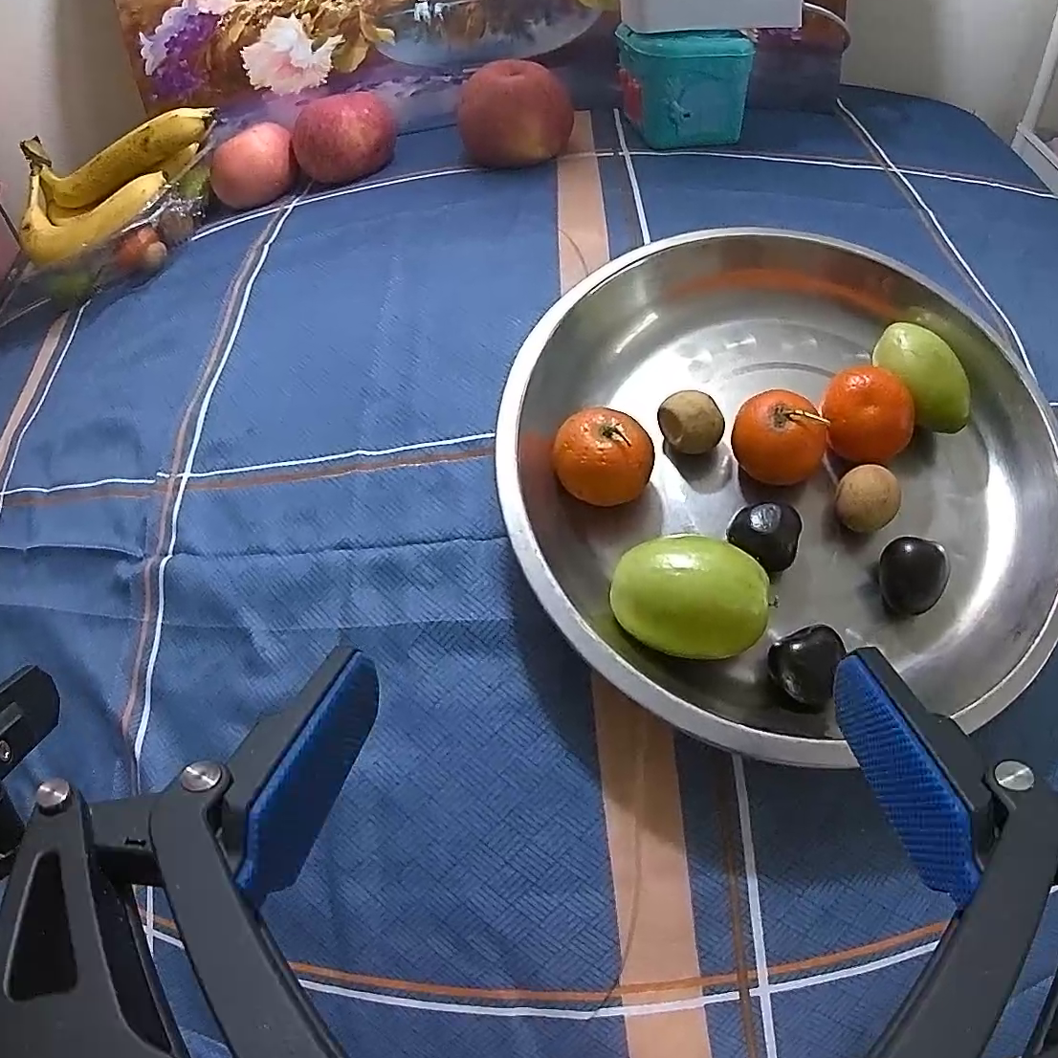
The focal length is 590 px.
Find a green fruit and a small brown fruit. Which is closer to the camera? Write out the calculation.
Green fruit: pixel (687, 594), depth ≈ 17.1 cm
Small brown fruit: pixel (692, 422), depth ≈ 21.9 cm
Compare the depths: 17.1 < 21.9
Answer: green fruit
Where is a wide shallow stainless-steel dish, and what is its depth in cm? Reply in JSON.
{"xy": [729, 314], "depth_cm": 26.4}
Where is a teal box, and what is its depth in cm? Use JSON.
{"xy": [681, 80], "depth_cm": 30.3}
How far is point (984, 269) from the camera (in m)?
0.291
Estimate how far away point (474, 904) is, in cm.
15.2
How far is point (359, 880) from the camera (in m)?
0.153
